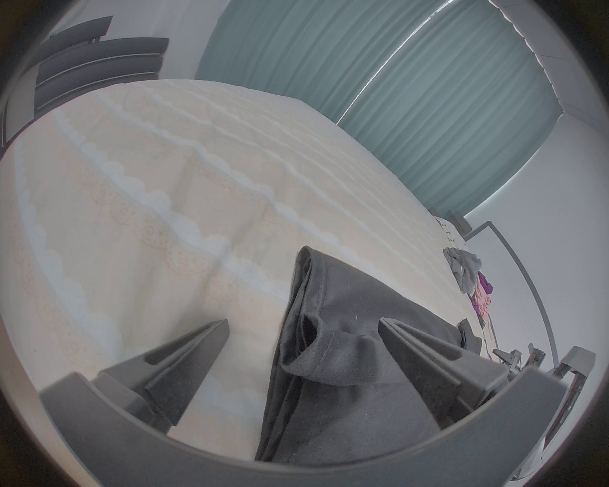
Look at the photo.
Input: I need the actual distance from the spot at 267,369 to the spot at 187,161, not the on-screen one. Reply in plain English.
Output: 17.7 cm or so.
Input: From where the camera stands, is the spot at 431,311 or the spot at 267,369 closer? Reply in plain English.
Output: Closer: the spot at 267,369
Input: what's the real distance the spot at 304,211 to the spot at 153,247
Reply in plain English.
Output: Looks like 14.3 cm.
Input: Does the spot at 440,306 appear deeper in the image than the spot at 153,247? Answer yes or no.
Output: yes
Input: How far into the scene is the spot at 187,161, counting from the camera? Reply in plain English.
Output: Roughly 12.2 cm from the viewpoint.
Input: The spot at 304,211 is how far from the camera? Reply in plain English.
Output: 18.1 cm, roughly.
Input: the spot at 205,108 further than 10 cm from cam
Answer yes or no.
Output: yes
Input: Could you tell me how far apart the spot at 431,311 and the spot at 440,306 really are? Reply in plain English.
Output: approx 6.9 cm
